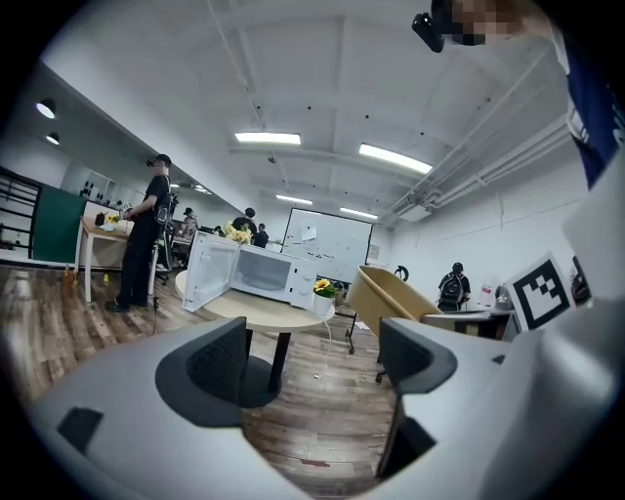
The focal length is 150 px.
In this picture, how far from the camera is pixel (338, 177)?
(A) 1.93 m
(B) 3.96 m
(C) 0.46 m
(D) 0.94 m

B

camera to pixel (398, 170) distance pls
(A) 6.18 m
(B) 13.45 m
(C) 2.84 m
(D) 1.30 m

C

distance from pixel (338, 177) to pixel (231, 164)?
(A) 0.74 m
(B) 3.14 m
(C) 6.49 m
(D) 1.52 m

B

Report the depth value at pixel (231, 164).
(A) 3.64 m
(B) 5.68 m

A

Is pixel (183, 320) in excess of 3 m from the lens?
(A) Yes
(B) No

B

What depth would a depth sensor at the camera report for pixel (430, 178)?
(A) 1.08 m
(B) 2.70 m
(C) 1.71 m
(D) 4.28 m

B

